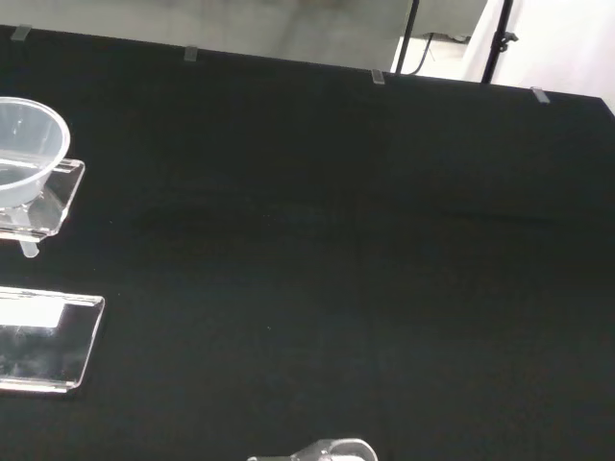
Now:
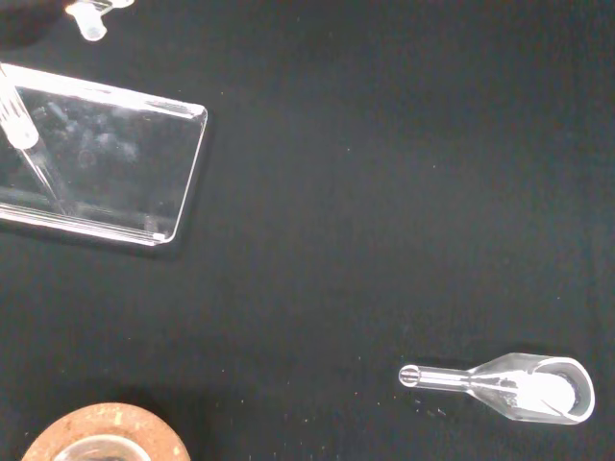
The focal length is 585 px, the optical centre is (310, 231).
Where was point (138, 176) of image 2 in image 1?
[55, 346]
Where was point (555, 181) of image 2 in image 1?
[347, 322]
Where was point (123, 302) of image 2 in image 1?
[43, 432]
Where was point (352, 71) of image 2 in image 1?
[207, 265]
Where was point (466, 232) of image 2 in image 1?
[288, 360]
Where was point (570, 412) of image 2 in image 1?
out of view
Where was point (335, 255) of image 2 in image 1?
[197, 384]
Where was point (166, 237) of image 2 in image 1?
[75, 384]
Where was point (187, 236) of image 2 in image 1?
[91, 382]
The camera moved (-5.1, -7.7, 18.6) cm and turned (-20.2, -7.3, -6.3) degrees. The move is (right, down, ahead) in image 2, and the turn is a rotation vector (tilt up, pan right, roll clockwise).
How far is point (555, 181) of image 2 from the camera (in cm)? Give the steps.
Match in image 1: (347, 322)
Lens distortion: small
Corrected for the turn = (347, 322) rotated by (20.2, 7.3, 6.3) degrees = (425, 121)
Shift in x = 425 - 555 = -130 px
Pixels from centre = 425 - 310 = 115 px
Depth = (focal length * move right - pixels from centre * move ahead) / shift = (585 * (-5.1) - 115 * 18.6) / (-130) = (-2983.5 - 2139) / (-130) = -5122.5 / (-130) = 39.4 cm
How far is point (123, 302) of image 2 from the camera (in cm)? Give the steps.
Match in image 1: (43, 432)
Lens distortion: small
Corrected for the turn = (43, 432) rotated by (20.2, 7.3, 6.3) degrees = (131, 191)
Shift in y = 191 - 302 = -111 px
Pixels from centre = 191 - 231 = -40 px
Depth = (focal length * move down - pixels from centre * move ahead) / shift = (585 * (-7.7) - (-40) * 18.6) / (-111) = (-4504.5 - (-744)) / (-111) = -3760.5 / (-111) = 33.9 cm
